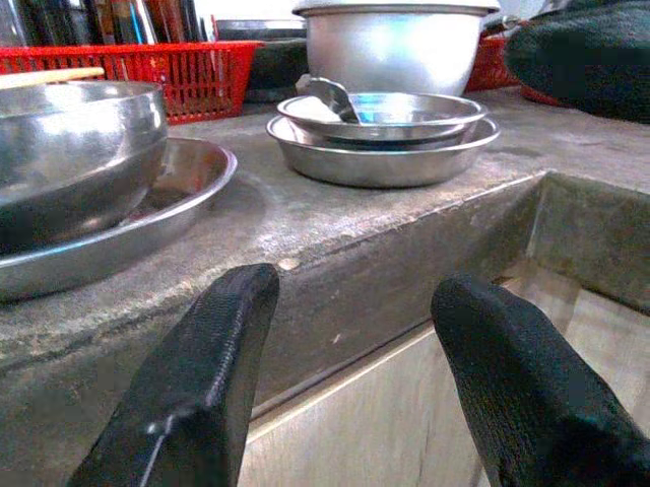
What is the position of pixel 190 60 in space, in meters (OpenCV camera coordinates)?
(-0.152, -0.205, 0.457)

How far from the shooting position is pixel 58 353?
13.9 centimetres

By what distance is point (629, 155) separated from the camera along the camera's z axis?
1.139 ft

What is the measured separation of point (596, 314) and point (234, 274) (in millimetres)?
332

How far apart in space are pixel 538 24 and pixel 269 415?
212mm

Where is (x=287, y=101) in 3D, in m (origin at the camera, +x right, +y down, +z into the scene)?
(-0.029, -0.107, 0.309)

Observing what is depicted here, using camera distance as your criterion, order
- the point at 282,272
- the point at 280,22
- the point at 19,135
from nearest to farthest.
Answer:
the point at 19,135 → the point at 282,272 → the point at 280,22

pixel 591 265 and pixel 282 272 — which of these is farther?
pixel 591 265

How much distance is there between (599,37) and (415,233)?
13.9cm

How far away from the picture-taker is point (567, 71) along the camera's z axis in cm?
11.9

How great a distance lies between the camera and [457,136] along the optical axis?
26.3 centimetres

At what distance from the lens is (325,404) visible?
0.817ft

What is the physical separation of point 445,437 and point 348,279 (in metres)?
0.26

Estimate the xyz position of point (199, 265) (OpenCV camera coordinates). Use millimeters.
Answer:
(-57, 9, 184)

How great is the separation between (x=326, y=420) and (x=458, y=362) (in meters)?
0.19

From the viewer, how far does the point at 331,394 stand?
248 mm

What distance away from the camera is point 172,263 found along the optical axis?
0.18m

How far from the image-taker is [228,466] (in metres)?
0.07

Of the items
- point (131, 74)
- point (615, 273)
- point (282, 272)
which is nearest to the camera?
point (282, 272)

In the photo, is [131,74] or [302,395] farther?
[131,74]

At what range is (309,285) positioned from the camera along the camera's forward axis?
0.656 feet

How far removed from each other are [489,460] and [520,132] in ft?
1.42

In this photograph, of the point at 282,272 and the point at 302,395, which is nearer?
the point at 282,272
